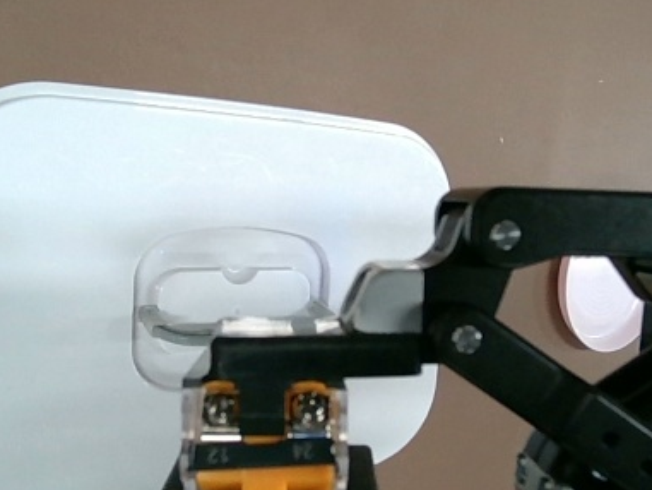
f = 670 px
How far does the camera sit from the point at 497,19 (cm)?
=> Maybe 66.7cm.
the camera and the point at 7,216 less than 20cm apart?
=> No
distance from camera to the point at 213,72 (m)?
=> Roughly 0.523m from the viewpoint.
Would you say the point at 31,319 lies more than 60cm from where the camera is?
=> No
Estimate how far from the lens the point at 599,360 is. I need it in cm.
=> The point at 599,360 sits about 87.4cm away.
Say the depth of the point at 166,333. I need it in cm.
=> It's about 34.2cm away.
